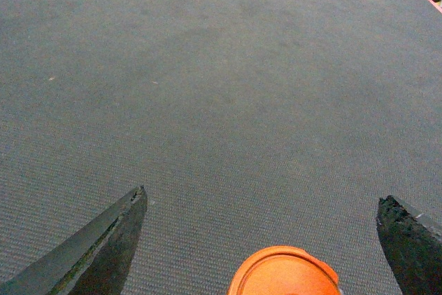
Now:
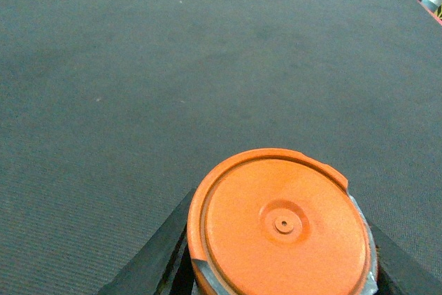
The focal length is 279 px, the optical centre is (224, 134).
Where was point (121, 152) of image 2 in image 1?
[75, 142]
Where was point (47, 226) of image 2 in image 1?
out of view
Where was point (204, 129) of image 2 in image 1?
[179, 115]
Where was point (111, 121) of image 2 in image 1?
[66, 105]
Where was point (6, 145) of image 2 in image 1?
out of view
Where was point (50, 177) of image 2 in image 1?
out of view
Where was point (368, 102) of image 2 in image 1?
[364, 85]
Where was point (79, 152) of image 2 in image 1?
[20, 143]
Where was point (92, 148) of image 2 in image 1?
[38, 138]
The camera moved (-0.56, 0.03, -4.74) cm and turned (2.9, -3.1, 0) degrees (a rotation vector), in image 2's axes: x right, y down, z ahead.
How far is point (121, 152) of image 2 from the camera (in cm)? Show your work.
Match in image 1: (75, 142)
Lens distortion: small
Corrected for the turn = (75, 142) rotated by (-2.9, 3.1, 0) degrees = (94, 156)
Parallax in x = 94 - 121 = -27 px
Pixels from centre = 94 - 224 = -130 px
Depth = (focal length × move right - pixels from centre × move ahead) / parallax = (279 × (-0.56) - (-130) × (-4.74)) / (-27) = (-156.24 - 616.2) / (-27) = -772.44 / (-27) = 28.6 cm
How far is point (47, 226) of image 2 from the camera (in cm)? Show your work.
Match in image 1: out of view, so can't triangulate
Depth by eye ≈ 21.3 cm
